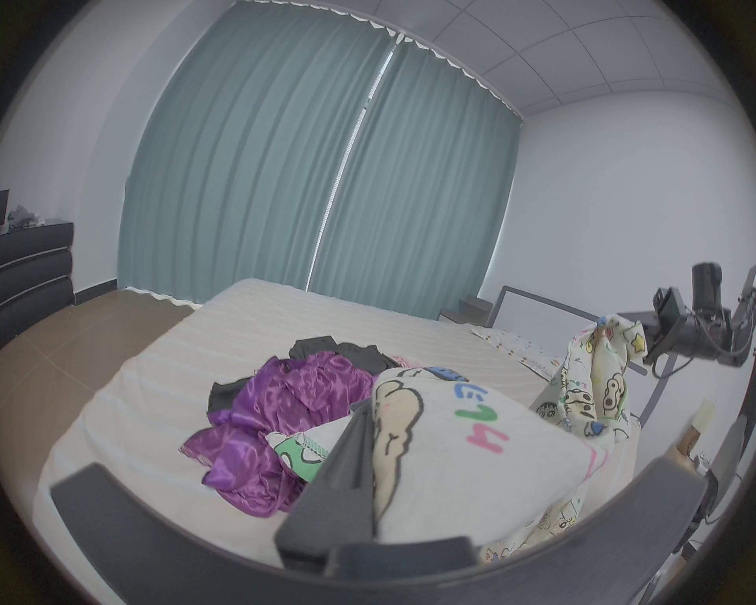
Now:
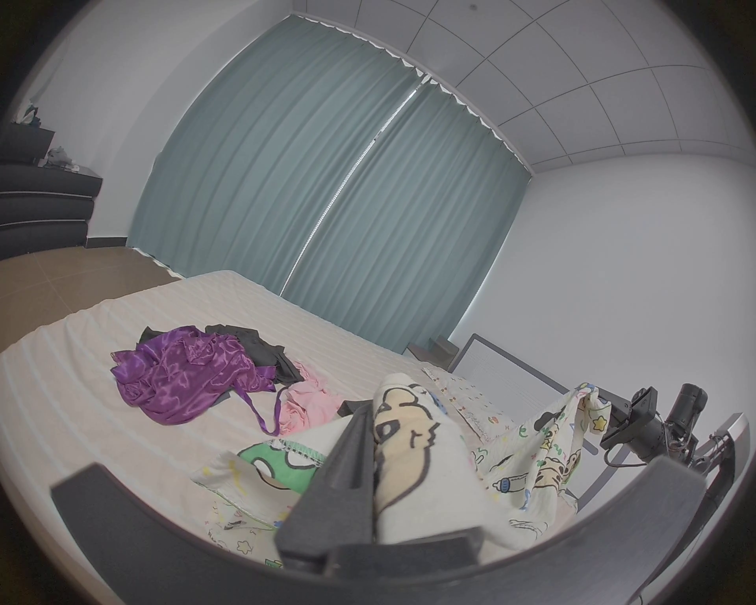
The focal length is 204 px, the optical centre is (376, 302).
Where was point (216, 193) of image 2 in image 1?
[205, 201]
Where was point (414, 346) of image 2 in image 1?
[447, 311]
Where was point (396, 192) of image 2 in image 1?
[401, 157]
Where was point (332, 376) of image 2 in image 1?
[419, 360]
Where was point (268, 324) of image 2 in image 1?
[328, 325]
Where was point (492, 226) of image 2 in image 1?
[497, 176]
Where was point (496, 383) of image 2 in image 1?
[539, 328]
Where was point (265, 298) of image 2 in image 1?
[303, 298]
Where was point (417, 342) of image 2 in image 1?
[448, 306]
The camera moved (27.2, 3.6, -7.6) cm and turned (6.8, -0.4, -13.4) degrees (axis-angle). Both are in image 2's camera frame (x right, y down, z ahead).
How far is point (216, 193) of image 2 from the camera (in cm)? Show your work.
Same point in image 1: (205, 201)
Lens distortion: too large to triangulate
Estimated depth ≈ 125.6 cm
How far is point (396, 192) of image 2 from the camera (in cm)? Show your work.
Same point in image 1: (401, 157)
Lens distortion: too large to triangulate
Estimated depth ≈ 157.2 cm
